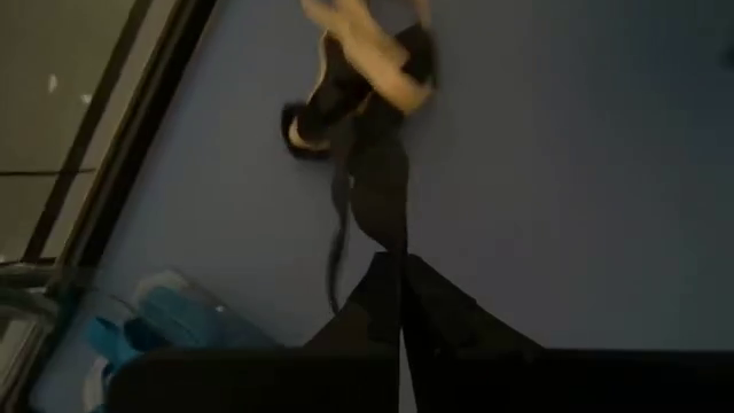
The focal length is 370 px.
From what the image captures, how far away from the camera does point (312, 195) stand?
282 millimetres

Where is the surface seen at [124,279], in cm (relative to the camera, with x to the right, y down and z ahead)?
(-20.7, 5.9, 31.0)

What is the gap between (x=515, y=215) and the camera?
0.253 metres

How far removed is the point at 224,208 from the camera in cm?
29.6

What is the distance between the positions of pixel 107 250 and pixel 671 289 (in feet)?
1.392

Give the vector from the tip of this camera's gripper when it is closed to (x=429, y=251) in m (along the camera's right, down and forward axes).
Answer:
(0.032, 0.011, 0.153)

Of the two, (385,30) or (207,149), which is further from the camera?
(207,149)

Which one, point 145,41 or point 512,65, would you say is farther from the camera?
point 145,41

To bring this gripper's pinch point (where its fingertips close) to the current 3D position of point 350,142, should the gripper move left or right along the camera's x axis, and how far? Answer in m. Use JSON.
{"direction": "left", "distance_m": 0.024}

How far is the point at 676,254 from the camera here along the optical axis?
0.233 meters

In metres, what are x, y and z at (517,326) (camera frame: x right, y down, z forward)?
(0.100, 0.079, 0.249)

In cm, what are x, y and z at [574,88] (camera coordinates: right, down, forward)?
(13.9, -8.2, 25.0)

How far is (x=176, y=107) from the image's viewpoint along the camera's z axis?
1.014ft

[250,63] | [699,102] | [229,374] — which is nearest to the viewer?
[229,374]

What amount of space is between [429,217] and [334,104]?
102 millimetres

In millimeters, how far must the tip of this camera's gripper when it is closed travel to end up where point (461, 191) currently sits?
164

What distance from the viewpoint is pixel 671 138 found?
0.778 feet

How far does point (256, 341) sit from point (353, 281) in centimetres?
8.6

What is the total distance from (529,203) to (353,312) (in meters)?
0.214

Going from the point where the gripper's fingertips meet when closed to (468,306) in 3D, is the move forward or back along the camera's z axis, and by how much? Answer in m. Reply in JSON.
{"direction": "back", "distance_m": 0.037}

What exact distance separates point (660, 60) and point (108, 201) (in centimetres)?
41.9

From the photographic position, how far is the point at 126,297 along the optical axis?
1.012ft

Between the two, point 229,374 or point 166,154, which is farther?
point 166,154

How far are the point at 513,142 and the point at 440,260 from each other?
0.315ft

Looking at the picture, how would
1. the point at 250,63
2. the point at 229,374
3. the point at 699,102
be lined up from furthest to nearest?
1. the point at 250,63
2. the point at 699,102
3. the point at 229,374

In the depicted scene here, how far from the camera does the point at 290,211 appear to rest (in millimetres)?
284

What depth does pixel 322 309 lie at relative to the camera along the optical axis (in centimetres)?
27.6
